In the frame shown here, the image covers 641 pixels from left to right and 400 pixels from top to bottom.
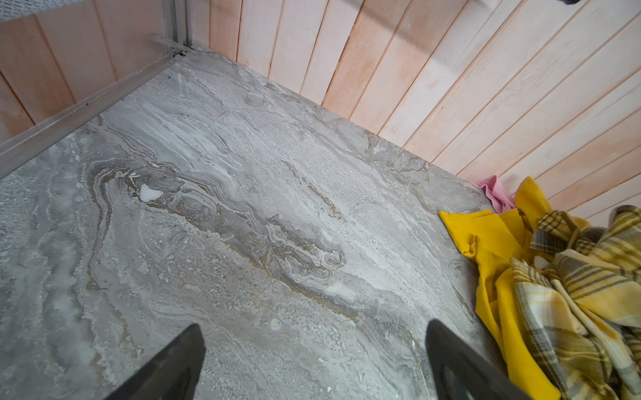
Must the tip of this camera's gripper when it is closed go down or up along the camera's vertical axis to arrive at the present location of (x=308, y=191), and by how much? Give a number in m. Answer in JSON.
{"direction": "up", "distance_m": 0.069}

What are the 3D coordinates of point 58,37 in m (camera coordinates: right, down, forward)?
(-0.290, -0.180, 0.255)

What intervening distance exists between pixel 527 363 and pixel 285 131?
0.40m

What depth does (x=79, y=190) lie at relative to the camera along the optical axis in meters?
0.21

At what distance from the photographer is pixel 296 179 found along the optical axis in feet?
1.03

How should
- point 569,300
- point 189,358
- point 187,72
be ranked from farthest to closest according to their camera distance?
point 187,72 > point 569,300 > point 189,358

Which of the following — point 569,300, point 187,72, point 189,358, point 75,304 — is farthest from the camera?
point 187,72

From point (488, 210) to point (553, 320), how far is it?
0.22 m

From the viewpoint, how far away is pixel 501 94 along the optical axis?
0.40 meters

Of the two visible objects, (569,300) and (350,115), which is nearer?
(569,300)

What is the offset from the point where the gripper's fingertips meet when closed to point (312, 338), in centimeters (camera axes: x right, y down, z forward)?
(-0.1, 6.8, 12.0)

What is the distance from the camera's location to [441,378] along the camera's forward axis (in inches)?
3.28

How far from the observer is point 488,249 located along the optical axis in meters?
0.36

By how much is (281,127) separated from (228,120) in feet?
0.26

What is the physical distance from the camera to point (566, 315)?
10.03 inches

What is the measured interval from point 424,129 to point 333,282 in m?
0.37

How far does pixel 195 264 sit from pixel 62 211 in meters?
0.12

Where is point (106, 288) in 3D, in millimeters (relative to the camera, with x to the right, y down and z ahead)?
(-166, 61, 180)

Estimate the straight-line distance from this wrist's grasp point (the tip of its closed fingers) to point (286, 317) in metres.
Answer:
0.13

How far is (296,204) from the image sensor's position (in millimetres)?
291

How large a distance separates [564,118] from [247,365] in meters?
0.61

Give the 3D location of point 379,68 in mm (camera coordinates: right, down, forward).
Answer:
(117, -230, 402)

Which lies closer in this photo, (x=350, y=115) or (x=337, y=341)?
(x=337, y=341)

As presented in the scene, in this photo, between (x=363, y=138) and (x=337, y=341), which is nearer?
(x=337, y=341)

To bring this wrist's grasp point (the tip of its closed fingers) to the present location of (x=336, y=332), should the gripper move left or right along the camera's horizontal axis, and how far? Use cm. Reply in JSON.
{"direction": "right", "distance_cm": 2.3}

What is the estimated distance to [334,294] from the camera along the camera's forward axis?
0.25m

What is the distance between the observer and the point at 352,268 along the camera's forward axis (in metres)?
0.27
